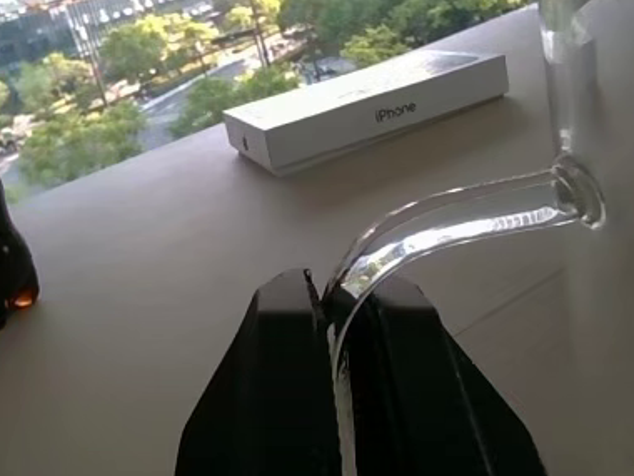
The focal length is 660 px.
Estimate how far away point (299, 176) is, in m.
0.404
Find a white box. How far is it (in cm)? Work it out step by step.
Position in the image: (297, 129)
Edges: (236, 148), (504, 63)
Apparent size = √((504 - 236)² + (148 - 63)²) = 281 px
True size ≈ 19.6 cm
Distance = focal length · true size / apparent size = 660 · 19.6 / 281 = 46.0 cm
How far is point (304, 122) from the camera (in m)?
0.420
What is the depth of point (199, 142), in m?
0.544
